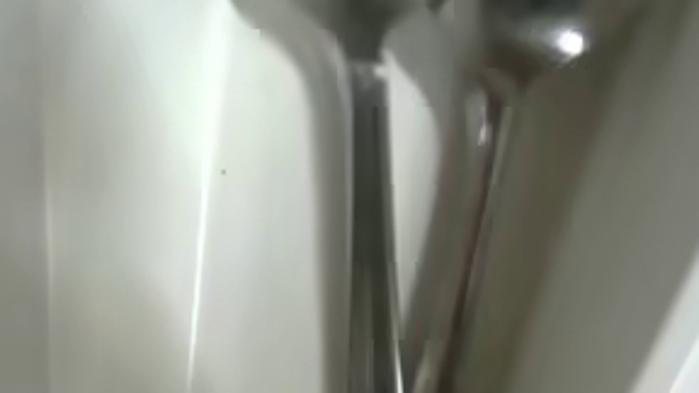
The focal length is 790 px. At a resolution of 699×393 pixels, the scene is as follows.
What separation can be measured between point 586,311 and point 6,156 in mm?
112

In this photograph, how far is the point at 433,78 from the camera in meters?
0.148

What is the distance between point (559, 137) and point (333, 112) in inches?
1.67

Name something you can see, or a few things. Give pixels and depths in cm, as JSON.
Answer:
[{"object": "metal spoon", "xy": [370, 88], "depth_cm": 15.1}, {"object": "white container floor", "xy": [265, 258], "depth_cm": 17.9}]

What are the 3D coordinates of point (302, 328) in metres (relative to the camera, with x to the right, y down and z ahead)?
(-0.011, 0.031, 0.184)

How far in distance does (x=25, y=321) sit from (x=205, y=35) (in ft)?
0.223

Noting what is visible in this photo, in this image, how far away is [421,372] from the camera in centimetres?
17.5

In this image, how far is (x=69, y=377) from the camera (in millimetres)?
157

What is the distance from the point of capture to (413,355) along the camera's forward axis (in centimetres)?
17.4

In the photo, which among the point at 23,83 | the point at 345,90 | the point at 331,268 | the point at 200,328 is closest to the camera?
the point at 23,83

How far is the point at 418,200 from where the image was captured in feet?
0.526

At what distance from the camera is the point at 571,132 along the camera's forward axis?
14.8cm

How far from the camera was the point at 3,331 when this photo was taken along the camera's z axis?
0.149 meters

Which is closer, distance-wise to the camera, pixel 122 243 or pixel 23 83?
pixel 23 83

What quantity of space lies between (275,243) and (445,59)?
58 millimetres

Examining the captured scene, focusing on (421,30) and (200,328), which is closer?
(421,30)

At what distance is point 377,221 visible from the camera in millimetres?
161

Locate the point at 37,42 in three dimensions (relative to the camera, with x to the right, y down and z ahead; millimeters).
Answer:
(-50, -25, 122)
